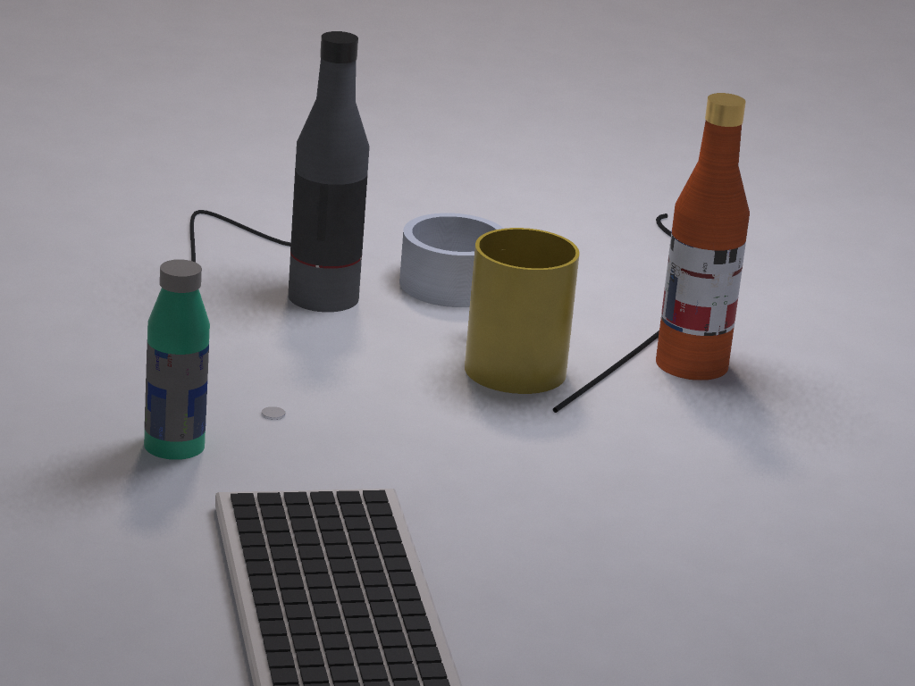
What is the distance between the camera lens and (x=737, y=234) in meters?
2.071

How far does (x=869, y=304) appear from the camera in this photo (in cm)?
228.4

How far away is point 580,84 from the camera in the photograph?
8.988 ft

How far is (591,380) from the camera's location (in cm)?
210.2

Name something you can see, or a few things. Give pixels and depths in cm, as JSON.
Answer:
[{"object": "mug", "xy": [521, 310], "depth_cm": 203.9}]

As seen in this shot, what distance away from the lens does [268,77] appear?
2.684m

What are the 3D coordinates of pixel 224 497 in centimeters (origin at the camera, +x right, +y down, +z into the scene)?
(-16.5, 11.0, 185.2)

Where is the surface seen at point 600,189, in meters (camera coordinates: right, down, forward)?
(0.135, -0.145, 2.476)

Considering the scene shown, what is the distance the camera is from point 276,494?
6.091ft

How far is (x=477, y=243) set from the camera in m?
2.063

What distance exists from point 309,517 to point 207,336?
165 mm

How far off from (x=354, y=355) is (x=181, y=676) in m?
0.495

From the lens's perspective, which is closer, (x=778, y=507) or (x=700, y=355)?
(x=778, y=507)

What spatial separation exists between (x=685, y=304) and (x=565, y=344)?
10.4 cm

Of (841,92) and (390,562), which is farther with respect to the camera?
(841,92)

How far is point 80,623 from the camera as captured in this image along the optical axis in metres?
1.713

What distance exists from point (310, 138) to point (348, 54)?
7.6cm

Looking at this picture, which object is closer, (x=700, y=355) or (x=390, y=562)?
(x=390, y=562)
